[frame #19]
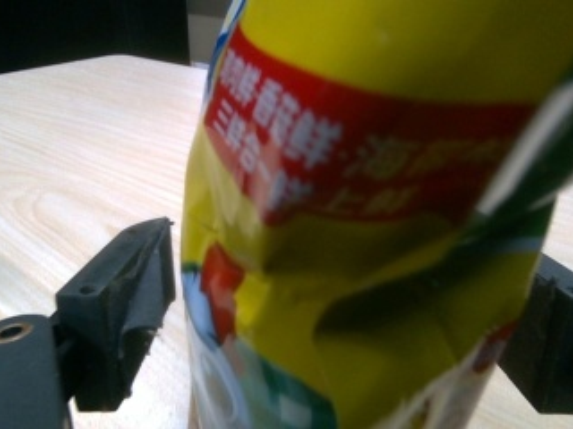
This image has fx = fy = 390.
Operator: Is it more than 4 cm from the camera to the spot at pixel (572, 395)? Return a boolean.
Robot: True
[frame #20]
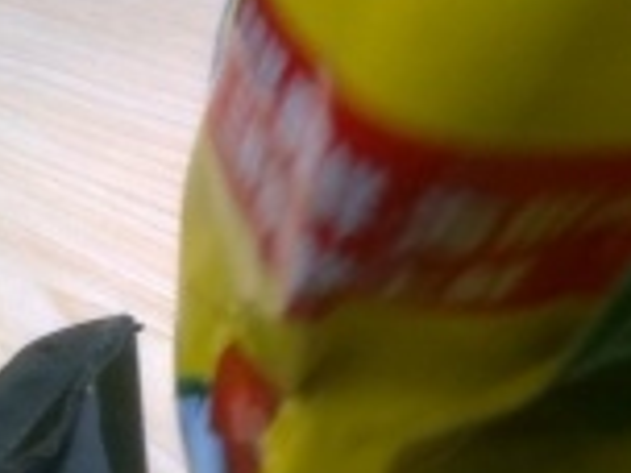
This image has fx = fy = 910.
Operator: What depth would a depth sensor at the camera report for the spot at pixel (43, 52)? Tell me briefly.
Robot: Approximately 42.1 cm.
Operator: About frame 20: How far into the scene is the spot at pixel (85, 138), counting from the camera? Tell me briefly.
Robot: About 33.8 cm from the camera.
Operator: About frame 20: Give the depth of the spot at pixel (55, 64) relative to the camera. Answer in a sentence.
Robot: It's roughly 40.7 cm from the lens.
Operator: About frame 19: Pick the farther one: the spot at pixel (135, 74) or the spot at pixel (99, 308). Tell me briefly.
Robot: Farther: the spot at pixel (135, 74)
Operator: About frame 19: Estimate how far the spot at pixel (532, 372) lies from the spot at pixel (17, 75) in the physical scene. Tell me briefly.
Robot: 63.5 cm or so.
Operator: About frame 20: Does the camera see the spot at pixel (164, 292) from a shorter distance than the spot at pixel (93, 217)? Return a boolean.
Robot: True
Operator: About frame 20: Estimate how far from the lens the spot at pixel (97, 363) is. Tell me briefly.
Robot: Depth: 8.9 cm.
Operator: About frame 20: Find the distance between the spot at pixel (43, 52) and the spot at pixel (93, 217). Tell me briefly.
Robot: 16.3 cm
